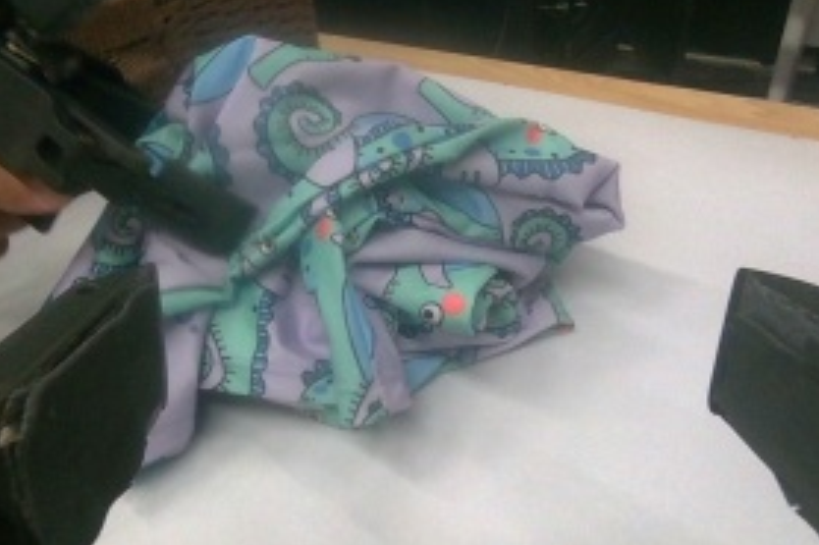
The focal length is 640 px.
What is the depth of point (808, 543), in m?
0.187
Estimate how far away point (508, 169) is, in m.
0.249
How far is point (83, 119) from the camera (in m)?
0.224
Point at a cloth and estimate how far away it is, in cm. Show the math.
Location: (428, 198)
Opposite edges: (242, 38), (417, 389)
Size in the image = sqrt((417 - 242)^2 + (389 - 38)^2) = 392 px
Physical size: about 15.2 cm
Depth = focal length * physical size / size in the image = 640 * 15.2 / 392 = 24.8 cm
